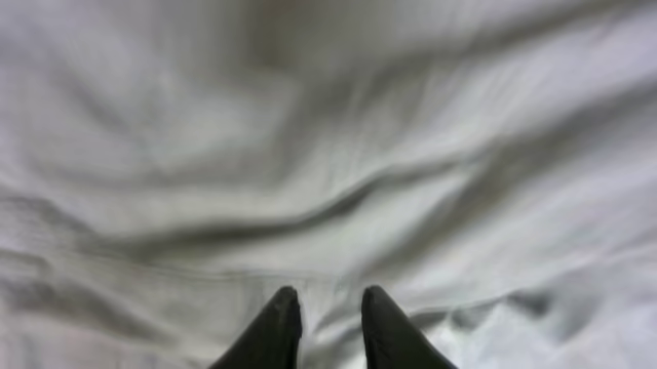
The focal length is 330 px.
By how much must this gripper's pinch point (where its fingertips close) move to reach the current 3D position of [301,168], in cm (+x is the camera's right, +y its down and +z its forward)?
(-1.7, -4.3, 10.5)

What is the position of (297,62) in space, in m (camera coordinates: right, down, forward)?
(-0.019, -0.070, 0.190)

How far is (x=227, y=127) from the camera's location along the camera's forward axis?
7.64 inches

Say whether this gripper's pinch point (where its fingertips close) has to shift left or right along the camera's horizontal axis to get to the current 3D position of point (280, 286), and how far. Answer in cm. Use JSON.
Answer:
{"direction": "left", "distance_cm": 3.1}

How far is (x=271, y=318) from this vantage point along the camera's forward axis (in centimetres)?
7.2

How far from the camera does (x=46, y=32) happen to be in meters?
0.181

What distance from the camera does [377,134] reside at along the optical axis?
0.199 m

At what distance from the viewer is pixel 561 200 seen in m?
0.213

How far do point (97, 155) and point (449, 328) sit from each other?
9.70 inches

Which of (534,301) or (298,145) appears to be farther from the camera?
(534,301)

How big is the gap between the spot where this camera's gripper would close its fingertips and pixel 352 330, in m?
0.140

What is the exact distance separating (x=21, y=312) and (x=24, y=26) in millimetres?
170

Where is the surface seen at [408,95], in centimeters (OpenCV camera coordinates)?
(4.6, -5.3, 19.7)

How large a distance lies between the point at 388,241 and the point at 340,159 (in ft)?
0.198

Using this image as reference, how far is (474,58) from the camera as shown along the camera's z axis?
0.195 metres

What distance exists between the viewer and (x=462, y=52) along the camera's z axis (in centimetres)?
19.4

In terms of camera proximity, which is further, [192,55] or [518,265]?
[518,265]

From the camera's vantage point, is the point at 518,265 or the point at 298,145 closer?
the point at 298,145

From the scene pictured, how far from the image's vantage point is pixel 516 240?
21.6 cm

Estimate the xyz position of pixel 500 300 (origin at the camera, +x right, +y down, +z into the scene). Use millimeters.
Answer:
(114, 78, 222)

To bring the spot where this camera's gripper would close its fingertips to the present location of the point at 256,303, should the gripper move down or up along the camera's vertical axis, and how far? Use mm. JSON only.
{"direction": "down", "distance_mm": 43}

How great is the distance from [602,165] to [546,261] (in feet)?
0.232

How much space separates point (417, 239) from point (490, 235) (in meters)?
0.048

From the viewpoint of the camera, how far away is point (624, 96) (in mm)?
204

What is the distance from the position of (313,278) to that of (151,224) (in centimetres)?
10.4
